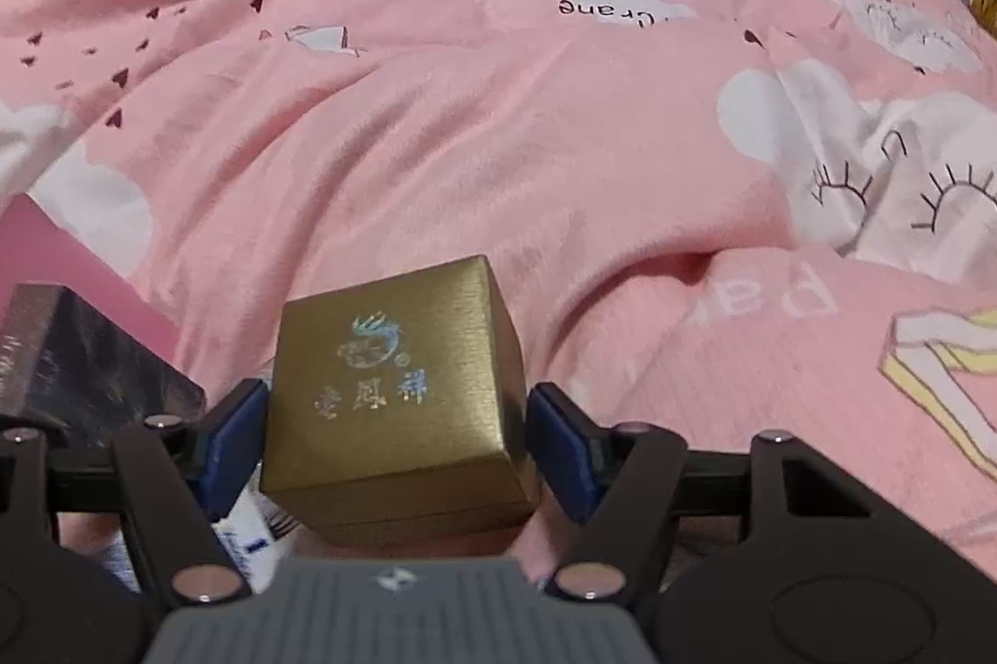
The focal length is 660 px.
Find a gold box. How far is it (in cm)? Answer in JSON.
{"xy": [400, 395], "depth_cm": 13.1}
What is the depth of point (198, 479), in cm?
9.6
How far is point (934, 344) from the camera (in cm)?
12.2
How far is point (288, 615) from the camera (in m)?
0.05
